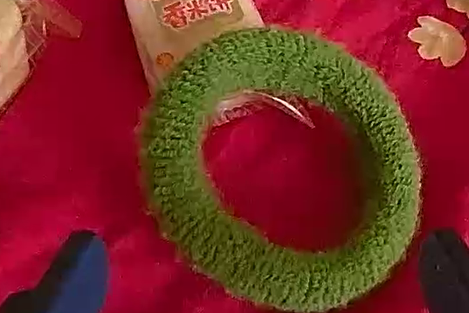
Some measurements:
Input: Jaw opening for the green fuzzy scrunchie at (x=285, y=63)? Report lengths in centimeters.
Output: 7.7 cm
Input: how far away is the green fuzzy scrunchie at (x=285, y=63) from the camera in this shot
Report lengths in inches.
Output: 5.6 in
